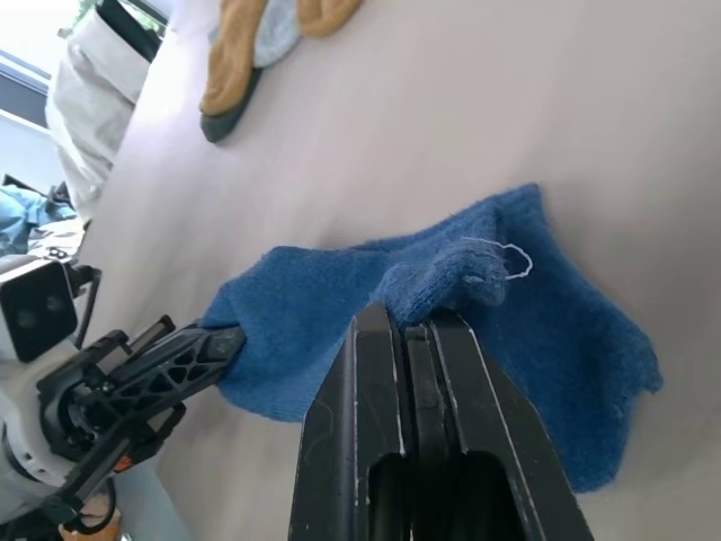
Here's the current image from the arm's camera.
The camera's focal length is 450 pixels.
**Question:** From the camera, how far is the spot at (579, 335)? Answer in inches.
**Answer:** 4.4 in

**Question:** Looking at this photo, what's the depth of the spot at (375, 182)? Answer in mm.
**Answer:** 214 mm

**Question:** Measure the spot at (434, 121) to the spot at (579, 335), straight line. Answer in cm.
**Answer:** 12.0 cm

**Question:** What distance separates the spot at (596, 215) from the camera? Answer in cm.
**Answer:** 13.4 cm

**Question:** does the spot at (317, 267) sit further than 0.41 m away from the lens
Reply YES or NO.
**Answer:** NO

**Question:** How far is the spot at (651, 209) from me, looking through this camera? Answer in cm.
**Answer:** 12.4 cm

